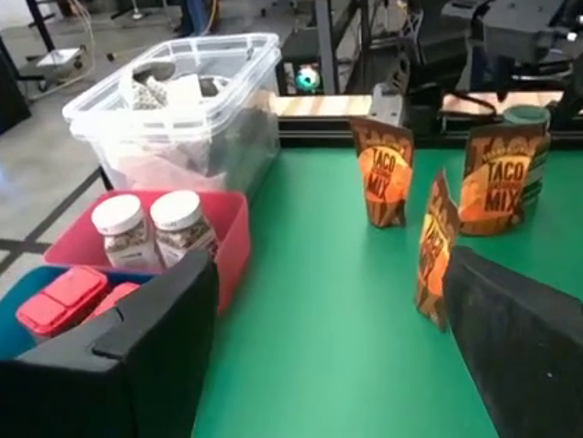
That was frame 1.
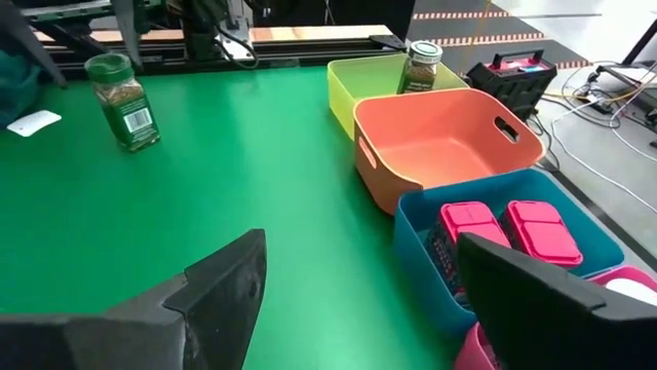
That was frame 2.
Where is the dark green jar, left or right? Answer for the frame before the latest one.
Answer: right
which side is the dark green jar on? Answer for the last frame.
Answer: left
